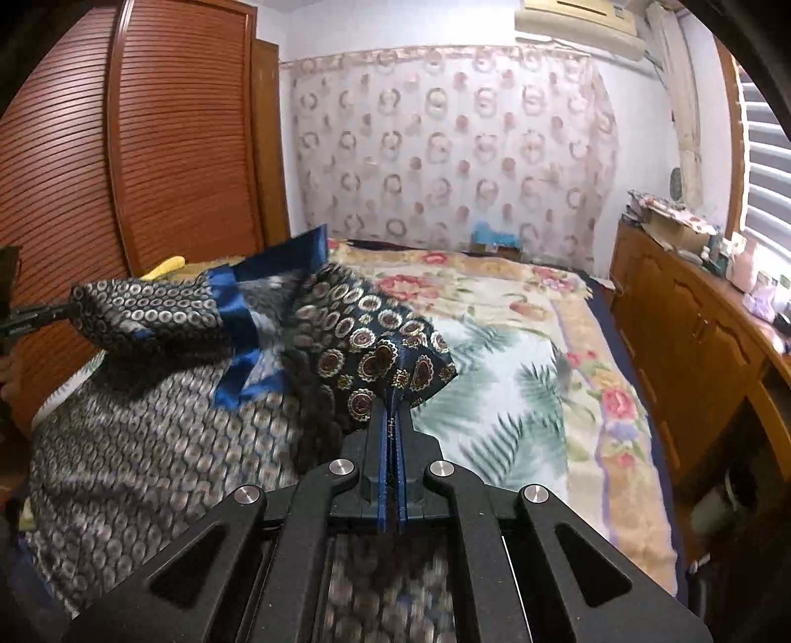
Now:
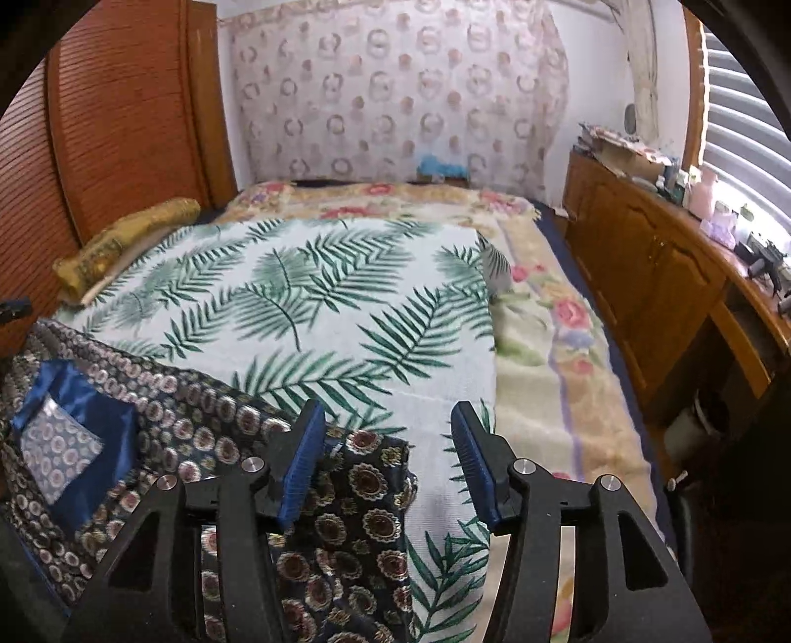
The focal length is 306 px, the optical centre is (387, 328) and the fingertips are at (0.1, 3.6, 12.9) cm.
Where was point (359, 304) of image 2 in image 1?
[447, 432]
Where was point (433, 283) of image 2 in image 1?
[516, 411]
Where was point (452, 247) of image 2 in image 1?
[531, 365]
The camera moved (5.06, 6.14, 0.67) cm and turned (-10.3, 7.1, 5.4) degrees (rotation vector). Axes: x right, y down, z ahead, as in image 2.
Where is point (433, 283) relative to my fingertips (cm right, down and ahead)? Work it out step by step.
Match in image 1: (516, 411)
Lens distortion: too large to triangulate
Depth ≈ 28.2 cm
Right of the camera = (x - centre x) · depth / focal length = (433 - 387) · 28.2 / 306 = 4.2 cm
Down from the camera = (y - centre y) · depth / focal length = (283 - 328) · 28.2 / 306 = -4.1 cm
From the fingertips = (right, down, depth) - fingertips = (4.2, -4.1, 28.2) - (0.1, 3.6, 12.9) = (4.1, -7.7, 15.3) cm
Between the fingers? no
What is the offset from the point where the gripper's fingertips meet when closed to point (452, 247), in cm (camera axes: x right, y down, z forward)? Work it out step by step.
Match in image 1: (531, 365)
Lens distortion: too large to triangulate
Depth ≈ 33.2 cm
Right of the camera ≈ 7.3 cm
Down from the camera ≈ -9.1 cm
From the fingertips = (right, down, depth) - fingertips = (7.3, -9.1, 33.2) - (0.1, 3.6, 12.9) = (7.2, -12.7, 20.3) cm
Between the fingers? no
